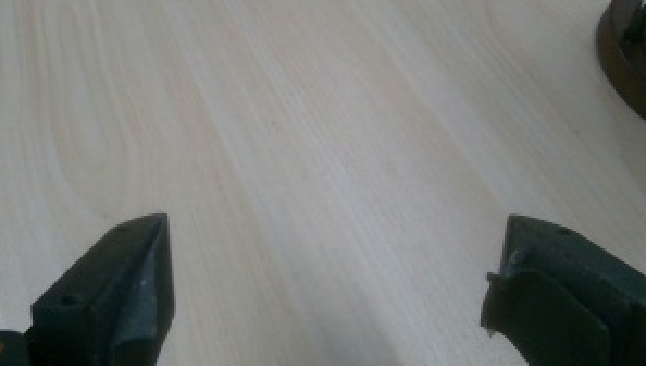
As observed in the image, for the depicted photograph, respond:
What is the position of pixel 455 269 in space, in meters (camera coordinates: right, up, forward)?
(0.043, -0.029, 0.158)

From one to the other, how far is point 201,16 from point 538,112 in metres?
0.152

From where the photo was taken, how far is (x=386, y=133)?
0.187 m

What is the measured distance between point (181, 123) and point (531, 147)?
136mm

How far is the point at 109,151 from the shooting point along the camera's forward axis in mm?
179

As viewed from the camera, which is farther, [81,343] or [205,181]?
[205,181]

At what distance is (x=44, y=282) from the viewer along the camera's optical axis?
0.151m

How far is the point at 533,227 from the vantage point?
9.0 centimetres

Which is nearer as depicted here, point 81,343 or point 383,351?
point 81,343

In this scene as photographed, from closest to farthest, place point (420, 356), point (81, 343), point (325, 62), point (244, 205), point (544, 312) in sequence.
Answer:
point (81, 343)
point (544, 312)
point (420, 356)
point (244, 205)
point (325, 62)

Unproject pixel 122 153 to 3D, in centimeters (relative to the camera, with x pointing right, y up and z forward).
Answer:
(-7.8, 1.1, 17.9)

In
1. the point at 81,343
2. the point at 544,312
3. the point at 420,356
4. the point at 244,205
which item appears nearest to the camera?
the point at 81,343

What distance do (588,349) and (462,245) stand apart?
0.291 feet

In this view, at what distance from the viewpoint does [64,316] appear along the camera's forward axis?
60 mm

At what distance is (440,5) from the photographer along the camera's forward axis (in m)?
0.227

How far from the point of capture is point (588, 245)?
83 mm

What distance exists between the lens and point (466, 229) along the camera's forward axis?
0.544 feet

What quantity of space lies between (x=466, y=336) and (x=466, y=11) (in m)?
0.150

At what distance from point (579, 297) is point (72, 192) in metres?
0.163

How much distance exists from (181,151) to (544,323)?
0.139 metres

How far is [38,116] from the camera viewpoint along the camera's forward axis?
187 mm

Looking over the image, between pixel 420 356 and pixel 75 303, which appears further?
pixel 420 356

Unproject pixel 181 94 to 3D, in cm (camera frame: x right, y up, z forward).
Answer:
(-5.9, 3.7, 19.5)
